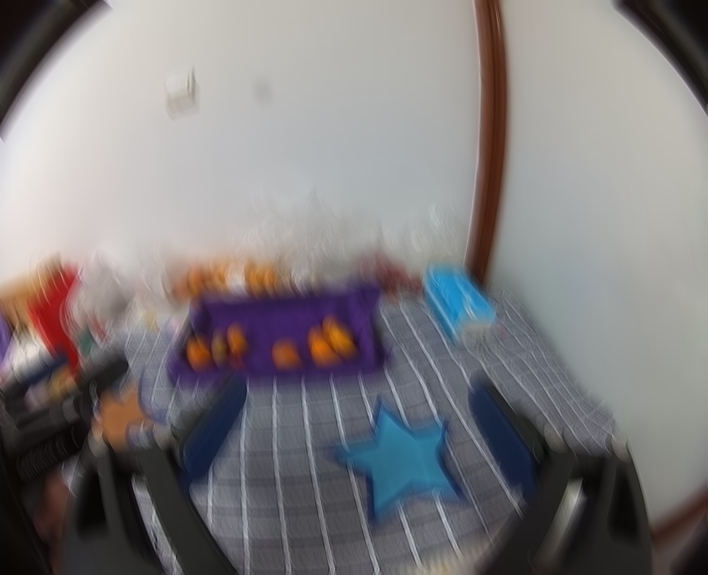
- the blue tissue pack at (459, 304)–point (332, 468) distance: 33.2 centimeters.
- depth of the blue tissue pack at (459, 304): 45.4 centimeters.
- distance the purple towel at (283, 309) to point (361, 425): 29.9 centimeters.
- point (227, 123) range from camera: 49.5 centimeters.
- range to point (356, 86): 49.7 centimeters.
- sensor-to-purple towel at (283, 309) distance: 53.9 centimeters.
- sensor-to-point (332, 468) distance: 27.2 centimeters.
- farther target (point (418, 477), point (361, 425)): Point (361, 425).
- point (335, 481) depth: 25.9 centimeters.
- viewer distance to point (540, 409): 31.5 centimeters.
